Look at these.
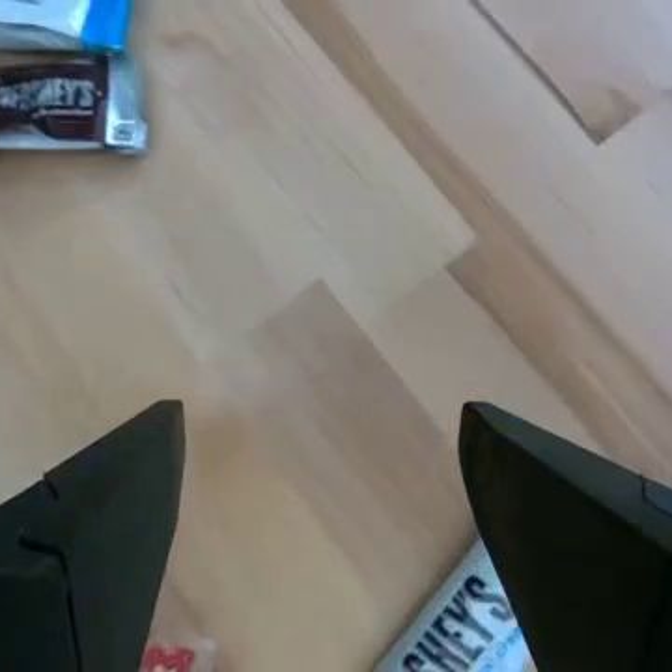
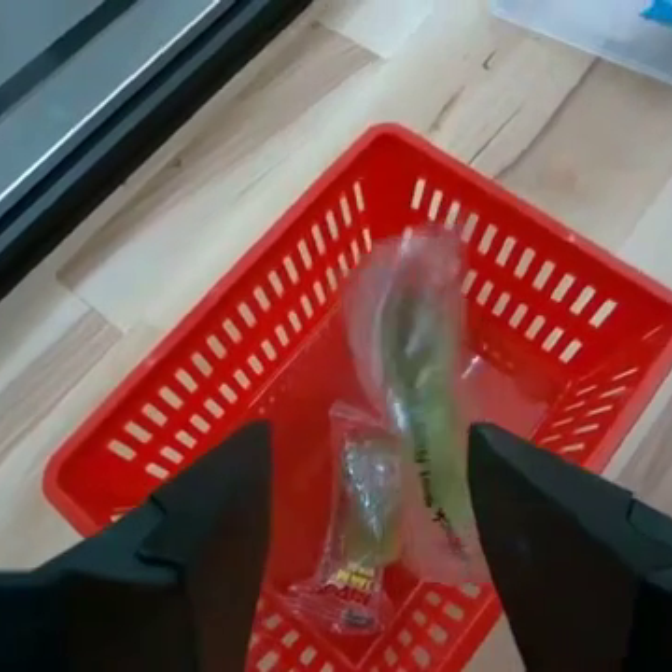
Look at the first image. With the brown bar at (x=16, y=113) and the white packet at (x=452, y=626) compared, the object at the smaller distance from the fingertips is the white packet.
